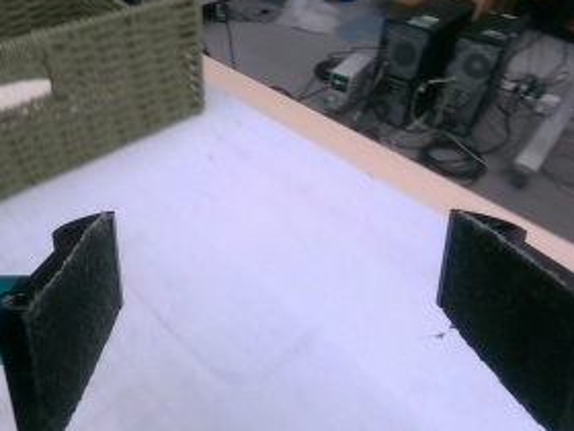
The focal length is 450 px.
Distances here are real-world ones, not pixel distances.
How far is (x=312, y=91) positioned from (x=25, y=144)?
1.68 metres

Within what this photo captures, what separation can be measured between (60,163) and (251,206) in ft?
0.57

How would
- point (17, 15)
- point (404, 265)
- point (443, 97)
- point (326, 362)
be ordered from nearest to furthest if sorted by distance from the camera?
1. point (326, 362)
2. point (404, 265)
3. point (17, 15)
4. point (443, 97)

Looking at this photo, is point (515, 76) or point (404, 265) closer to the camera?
point (404, 265)

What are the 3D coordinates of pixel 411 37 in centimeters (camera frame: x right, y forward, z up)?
(40.0, 152.1, 58.1)

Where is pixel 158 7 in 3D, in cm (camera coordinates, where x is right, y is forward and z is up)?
(-11.0, 37.3, 17.9)

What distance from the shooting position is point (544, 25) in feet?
8.29

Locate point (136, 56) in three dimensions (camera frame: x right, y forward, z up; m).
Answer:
(-0.133, 0.381, 0.140)

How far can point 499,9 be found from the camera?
232.8 centimetres

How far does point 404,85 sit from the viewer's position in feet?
5.32

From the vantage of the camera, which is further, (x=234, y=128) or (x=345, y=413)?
(x=234, y=128)

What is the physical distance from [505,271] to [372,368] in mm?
208

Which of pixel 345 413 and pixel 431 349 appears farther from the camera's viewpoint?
pixel 431 349

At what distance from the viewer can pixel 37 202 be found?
1.149 ft

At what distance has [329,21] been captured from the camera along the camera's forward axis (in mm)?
2485

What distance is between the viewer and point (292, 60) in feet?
6.99

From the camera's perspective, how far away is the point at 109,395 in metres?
0.24

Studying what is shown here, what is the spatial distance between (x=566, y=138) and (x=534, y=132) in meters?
0.11

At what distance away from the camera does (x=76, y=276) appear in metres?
0.08

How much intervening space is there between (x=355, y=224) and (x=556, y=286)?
29.4cm

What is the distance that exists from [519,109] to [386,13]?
1.07 metres

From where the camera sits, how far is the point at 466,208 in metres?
0.41

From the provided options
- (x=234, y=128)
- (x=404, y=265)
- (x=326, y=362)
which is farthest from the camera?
(x=234, y=128)
